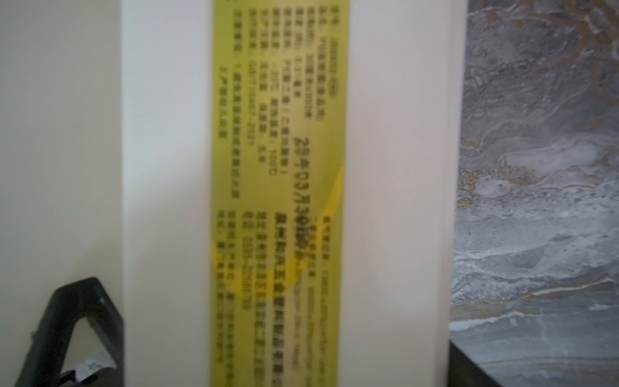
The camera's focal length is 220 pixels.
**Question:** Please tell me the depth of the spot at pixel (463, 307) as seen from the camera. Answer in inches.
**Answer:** It's roughly 6.1 in from the lens.

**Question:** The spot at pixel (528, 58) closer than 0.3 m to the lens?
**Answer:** Yes.

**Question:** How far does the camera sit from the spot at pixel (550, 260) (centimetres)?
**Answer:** Somewhere near 13.5 cm.

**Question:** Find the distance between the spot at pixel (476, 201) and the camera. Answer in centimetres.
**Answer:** Depth: 14.0 cm.

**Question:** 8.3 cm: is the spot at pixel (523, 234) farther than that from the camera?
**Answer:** Yes.

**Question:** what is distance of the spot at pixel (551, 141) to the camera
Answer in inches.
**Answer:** It's about 4.9 in away.

